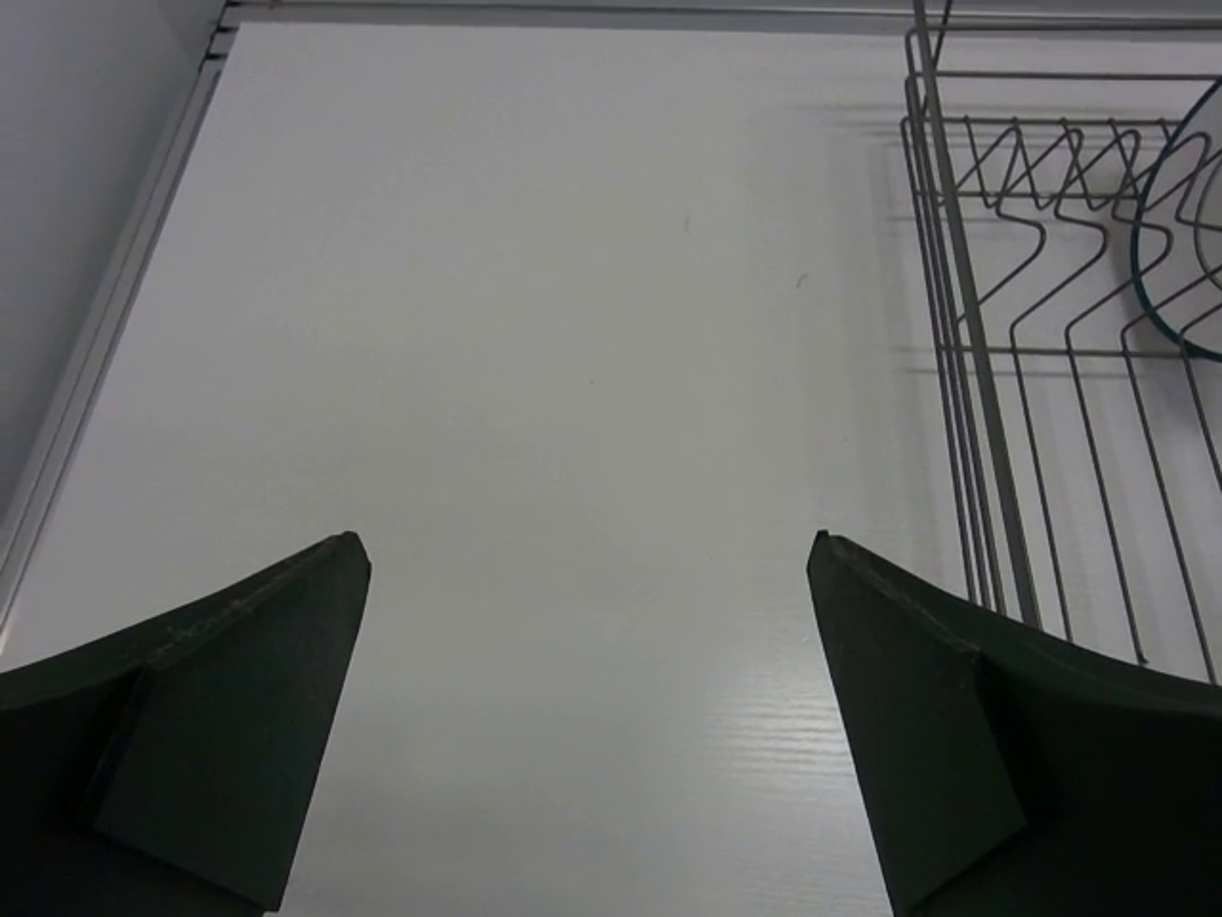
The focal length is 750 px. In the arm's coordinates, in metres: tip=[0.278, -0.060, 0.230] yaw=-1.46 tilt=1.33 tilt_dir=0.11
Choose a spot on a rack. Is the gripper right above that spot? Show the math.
Rack: pixel (1083, 419)
Spot straight below the gripper: (603, 712)
Gap right in the image ≈ 0.265 m
Gap up in the image ≈ 0.149 m
Image right, in the arm's axes = (cos(yaw), sin(yaw)) = (cos(-1.46), sin(-1.46)) = (0.111, -0.994)
Image up, in the arm's axes = (-sin(yaw), cos(yaw)) = (0.994, 0.111)
Move = gap right × image right + gap up × image up = 0.265 × (0.111, -0.994) + 0.149 × (0.994, 0.111) = (0.178, -0.247) m
Goal = tip + move = (0.278, -0.060) + (0.178, -0.247) = (0.456, -0.307) m
Distance to move = √(0.178² + (-0.247)²) = 0.304 m
Lined up (within 0.02 m)? 0.304 ≥ 0.02, so no
